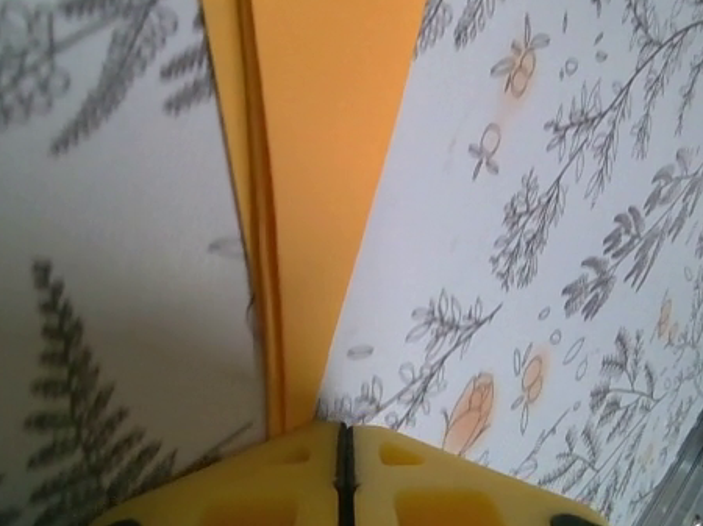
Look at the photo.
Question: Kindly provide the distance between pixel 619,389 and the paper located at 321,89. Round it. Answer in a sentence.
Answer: The real-world distance between pixel 619,389 and the paper located at 321,89 is approximately 17 cm.

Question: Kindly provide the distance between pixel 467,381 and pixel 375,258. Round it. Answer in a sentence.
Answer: The real-world distance between pixel 467,381 and pixel 375,258 is approximately 4 cm.

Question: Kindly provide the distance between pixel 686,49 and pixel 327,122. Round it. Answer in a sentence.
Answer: The real-world distance between pixel 686,49 and pixel 327,122 is approximately 14 cm.

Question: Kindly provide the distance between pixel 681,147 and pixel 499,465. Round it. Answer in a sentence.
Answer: The real-world distance between pixel 681,147 and pixel 499,465 is approximately 11 cm.

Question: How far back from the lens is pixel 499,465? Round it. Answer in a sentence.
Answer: Measured from the camera, pixel 499,465 is 15 cm away.

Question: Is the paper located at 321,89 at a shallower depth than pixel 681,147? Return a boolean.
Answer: true

